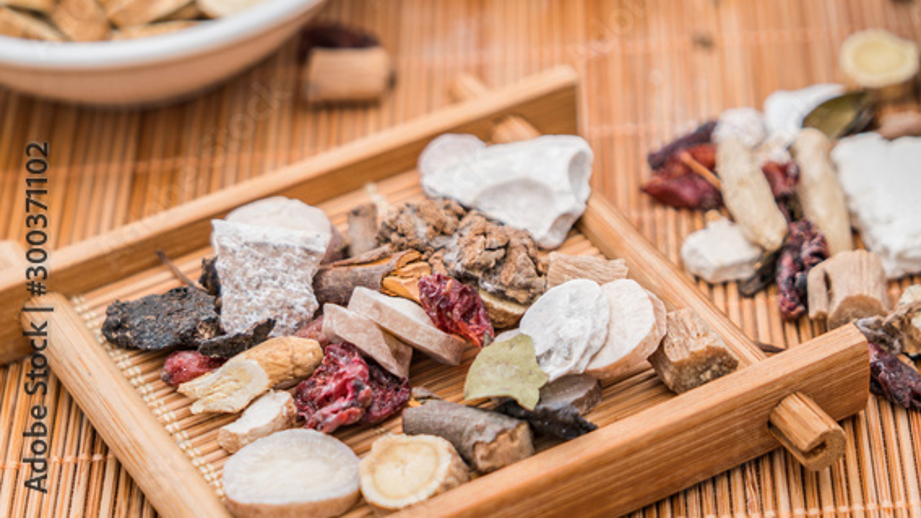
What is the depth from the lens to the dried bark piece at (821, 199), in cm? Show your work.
Edge pixels: (804, 128), (834, 256)
Physical size across the line of sight ≈ 2.4 cm
Apparent size = √((834 - 804)² + (256 - 128)²) = 131 px
Focal length ≈ 3930 px
Depth = focal length × physical size / apparent size = 3930 × 2.4 / 131 = 72.0 cm
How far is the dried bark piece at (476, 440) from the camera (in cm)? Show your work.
Edge pixels: (402, 412), (534, 452)
Physical size across the line of sight ≈ 2.3 cm
Apparent size = √((534 - 402)² + (452 - 412)²) = 138 px
Depth = focal length × physical size / apparent size = 3930 × 2.3 / 138 = 65.5 cm
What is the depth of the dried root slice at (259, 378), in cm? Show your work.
Edge pixels: (190, 408), (318, 344)
Physical size across the line of sight ≈ 2.5 cm
Apparent size = √((318 - 190)² + (408 - 344)²) = 143 px
Depth = focal length × physical size / apparent size = 3930 × 2.5 / 143 = 68.7 cm
